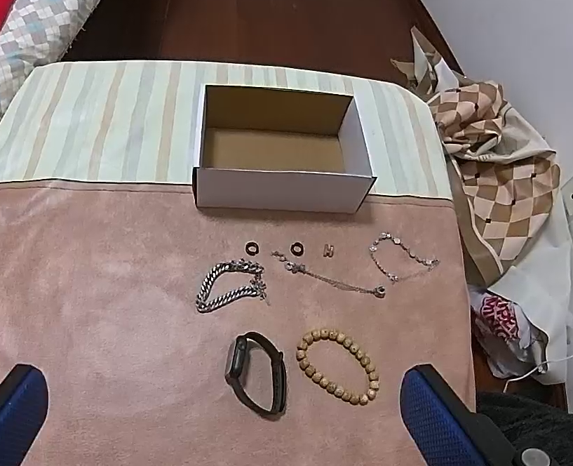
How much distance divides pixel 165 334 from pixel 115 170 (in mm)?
201

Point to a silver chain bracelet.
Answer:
(231,285)

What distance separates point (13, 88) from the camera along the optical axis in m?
0.49

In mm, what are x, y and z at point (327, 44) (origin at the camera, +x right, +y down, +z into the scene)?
(158, -642, 1375)

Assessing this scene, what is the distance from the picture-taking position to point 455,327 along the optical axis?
439 mm

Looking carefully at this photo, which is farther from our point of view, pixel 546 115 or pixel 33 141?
pixel 546 115

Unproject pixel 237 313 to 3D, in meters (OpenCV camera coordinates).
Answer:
(-0.046, 0.077, 0.405)

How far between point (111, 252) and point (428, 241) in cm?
35.2

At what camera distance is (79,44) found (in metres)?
1.19

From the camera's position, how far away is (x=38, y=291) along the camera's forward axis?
14.70 inches

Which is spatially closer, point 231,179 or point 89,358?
point 89,358

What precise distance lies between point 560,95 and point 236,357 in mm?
992

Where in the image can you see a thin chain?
[327,276]

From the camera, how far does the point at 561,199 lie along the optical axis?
0.88m

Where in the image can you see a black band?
(259,375)

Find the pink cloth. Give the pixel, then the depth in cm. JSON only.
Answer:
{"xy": [92, 300], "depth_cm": 38.2}

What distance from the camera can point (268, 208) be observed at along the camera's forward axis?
1.531ft

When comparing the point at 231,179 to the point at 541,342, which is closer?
the point at 231,179

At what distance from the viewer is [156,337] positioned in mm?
378

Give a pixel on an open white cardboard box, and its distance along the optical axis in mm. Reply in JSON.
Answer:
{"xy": [283, 149], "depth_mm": 512}

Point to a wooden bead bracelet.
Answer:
(338, 366)

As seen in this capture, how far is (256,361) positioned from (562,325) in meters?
0.70

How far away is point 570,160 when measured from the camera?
85.4cm
